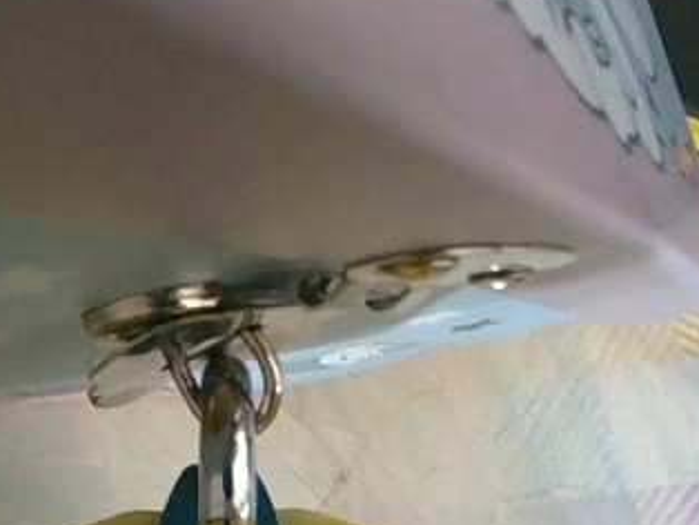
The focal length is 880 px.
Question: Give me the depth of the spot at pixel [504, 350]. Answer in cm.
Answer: About 28.1 cm

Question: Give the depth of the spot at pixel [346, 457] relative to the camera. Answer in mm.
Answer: About 174 mm

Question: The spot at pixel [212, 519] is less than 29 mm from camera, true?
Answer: No

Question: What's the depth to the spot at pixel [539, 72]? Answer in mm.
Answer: About 68 mm

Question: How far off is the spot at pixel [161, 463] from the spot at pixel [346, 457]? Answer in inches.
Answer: About 2.2 in

